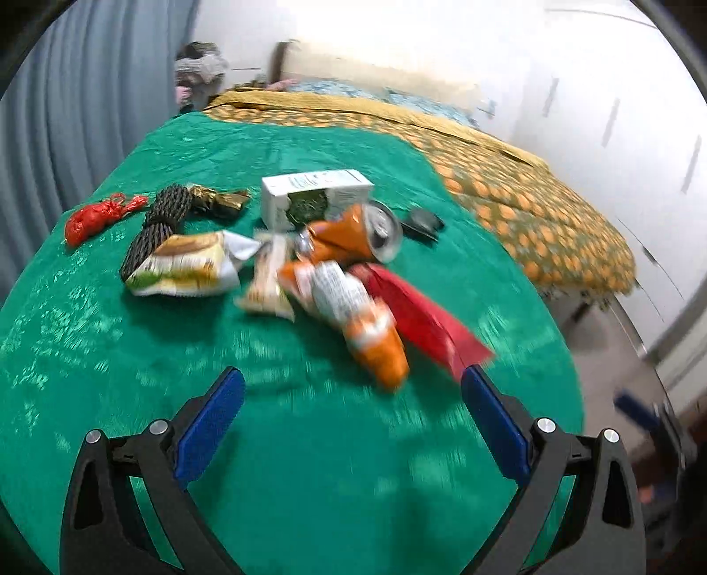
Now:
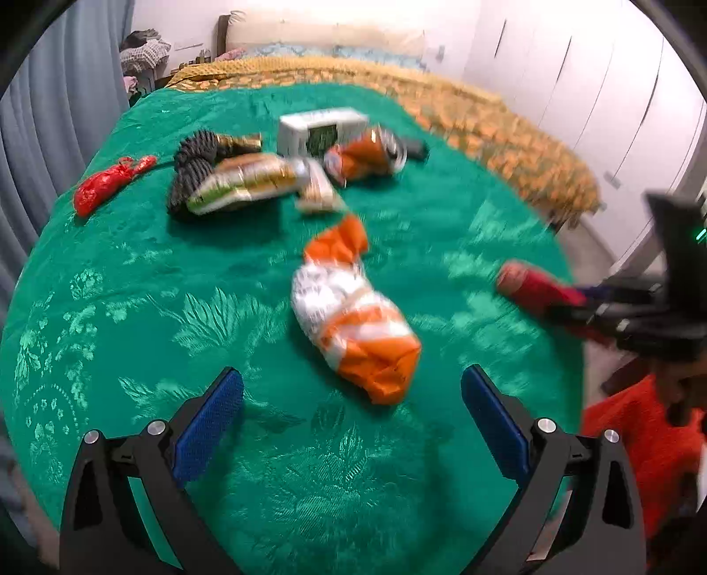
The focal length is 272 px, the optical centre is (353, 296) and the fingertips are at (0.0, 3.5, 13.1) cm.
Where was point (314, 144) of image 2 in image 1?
[297, 213]
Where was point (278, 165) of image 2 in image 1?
[205, 260]
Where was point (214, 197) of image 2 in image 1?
[146, 283]
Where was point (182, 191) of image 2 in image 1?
[130, 261]
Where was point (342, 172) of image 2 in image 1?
[313, 258]
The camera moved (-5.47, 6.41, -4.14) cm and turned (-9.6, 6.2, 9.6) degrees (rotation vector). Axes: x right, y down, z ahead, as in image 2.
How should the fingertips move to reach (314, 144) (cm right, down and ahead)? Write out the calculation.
Match in image 1: (297, 213)
Lens distortion: noticeable, but triangulation still works here
Without the rotation = (297, 213) rotated by (9.6, -6.2, -9.6) degrees = (242, 171)
Shift in x = 242 - 314 = -72 px
Pixels from centre = 242 - 353 = -111 px
Depth = (focal length * move right - pixels from centre * move ahead) / shift = (272 * (-5.47) - (-111) * (-4.14)) / (-72) = (-1487.84 - 459.54) / (-72) = -1947.38 / (-72) = 27.0 cm
Right of the camera: about -4.3 cm
Down from the camera: about -17.1 cm
From the fingertips = (right, down, depth) - fingertips = (-4.3, -17.1, 27.0) - (0.0, 3.5, 13.1) = (-4.3, -20.6, 13.9) cm
Between the fingers? no
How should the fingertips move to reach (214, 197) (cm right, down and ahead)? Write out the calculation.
Match in image 1: (146, 283)
Lens distortion: too large to triangulate
Estimated depth: about 16.7 cm
Right of the camera: about -9.9 cm
Down from the camera: about -7.1 cm
From the fingertips = (right, down, depth) - fingertips = (-9.9, -7.1, 16.7) - (0.0, 3.5, 13.1) = (-9.9, -10.6, 3.6) cm
Between the fingers? no
